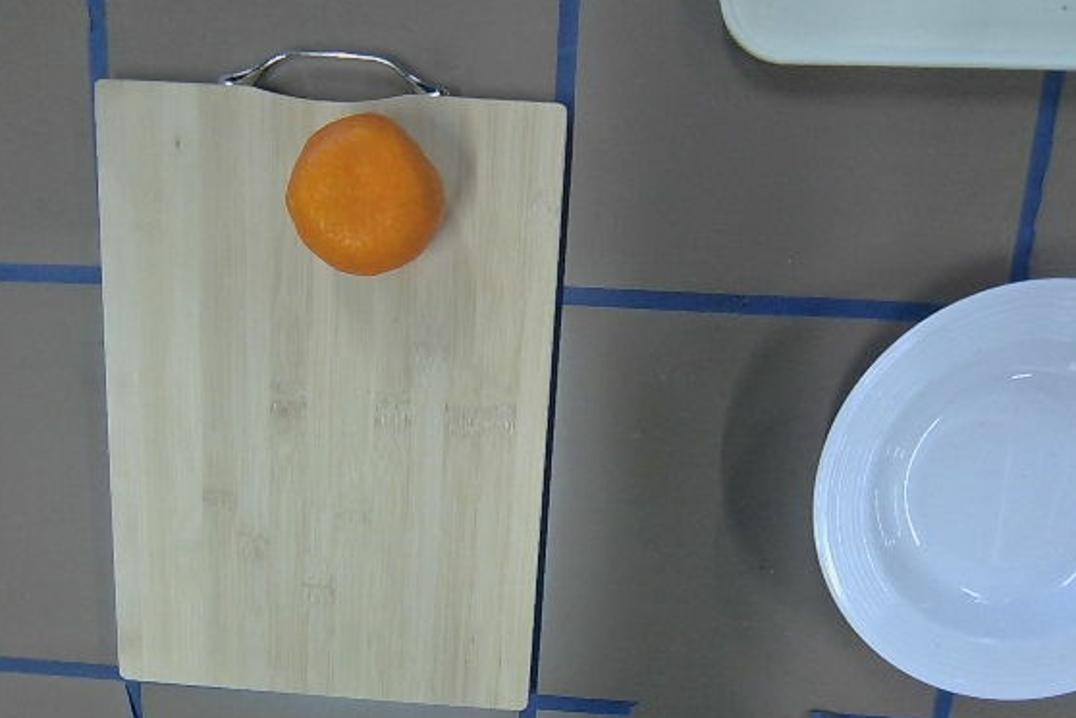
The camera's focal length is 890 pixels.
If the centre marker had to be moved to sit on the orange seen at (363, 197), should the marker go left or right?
left
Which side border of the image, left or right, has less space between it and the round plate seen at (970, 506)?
right
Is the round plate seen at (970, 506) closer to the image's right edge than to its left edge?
yes
